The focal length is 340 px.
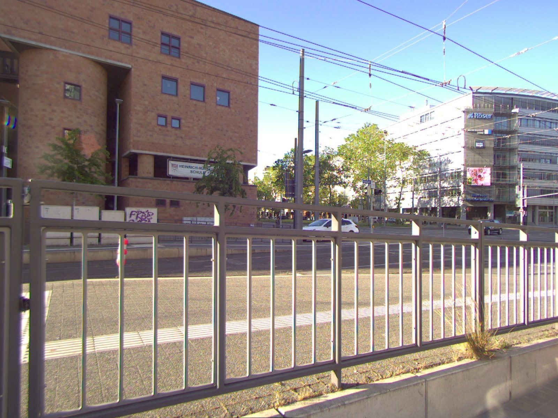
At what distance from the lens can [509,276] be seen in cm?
733

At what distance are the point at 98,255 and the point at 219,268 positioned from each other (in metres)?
4.00

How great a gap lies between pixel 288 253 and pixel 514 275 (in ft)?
21.5

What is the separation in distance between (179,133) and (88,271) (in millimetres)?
23910

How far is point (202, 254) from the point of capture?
1148 cm

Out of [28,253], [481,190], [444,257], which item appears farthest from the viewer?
[481,190]

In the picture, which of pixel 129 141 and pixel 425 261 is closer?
pixel 425 261

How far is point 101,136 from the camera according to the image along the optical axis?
2776 cm

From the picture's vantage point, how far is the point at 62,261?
924 centimetres

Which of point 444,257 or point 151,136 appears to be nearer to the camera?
point 444,257

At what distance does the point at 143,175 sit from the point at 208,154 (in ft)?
21.7

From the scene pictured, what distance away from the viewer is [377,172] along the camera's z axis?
64.1 meters

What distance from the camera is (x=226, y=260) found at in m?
10.2

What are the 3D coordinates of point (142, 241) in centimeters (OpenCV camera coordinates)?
(-529, 120, 1311)

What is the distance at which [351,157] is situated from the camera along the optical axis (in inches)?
2774

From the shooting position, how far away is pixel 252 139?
34418mm

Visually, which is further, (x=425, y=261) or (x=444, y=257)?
(x=444, y=257)

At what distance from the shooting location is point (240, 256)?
1136cm

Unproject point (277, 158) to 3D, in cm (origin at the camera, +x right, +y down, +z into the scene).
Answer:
(-36, -1014, 7192)

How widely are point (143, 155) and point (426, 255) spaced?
938 inches

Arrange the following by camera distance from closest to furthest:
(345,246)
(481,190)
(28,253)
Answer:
(28,253)
(345,246)
(481,190)

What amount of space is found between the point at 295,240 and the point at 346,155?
47.4m

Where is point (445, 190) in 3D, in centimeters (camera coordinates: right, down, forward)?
(3390, -372, 7091)
